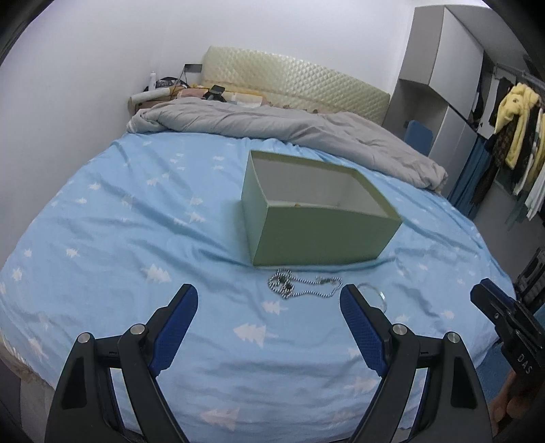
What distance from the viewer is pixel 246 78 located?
1451mm

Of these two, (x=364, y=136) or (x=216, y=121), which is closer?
(x=216, y=121)

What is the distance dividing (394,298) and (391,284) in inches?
1.23

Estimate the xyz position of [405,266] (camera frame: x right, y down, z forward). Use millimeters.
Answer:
(288, 80, 368)

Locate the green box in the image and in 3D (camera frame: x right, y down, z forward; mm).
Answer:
[316, 218], at (62, -13, 264)

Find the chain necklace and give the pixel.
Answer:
(303,288)

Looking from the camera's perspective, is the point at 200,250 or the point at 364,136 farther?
the point at 364,136

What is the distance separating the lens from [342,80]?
4.788ft

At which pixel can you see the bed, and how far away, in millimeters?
[119,239], 270 millimeters

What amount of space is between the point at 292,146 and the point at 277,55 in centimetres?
128.6

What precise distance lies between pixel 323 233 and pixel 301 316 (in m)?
0.115

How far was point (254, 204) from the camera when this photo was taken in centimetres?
29.8

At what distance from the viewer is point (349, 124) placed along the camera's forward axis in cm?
116.7

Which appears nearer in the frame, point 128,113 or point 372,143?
point 372,143

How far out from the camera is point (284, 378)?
0.602 ft

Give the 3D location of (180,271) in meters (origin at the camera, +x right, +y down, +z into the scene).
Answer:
(-0.117, 0.057, 0.261)

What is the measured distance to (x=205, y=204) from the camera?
0.386 m

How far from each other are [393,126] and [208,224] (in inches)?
87.11

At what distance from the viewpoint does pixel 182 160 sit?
1.695 ft

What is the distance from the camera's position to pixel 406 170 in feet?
2.820
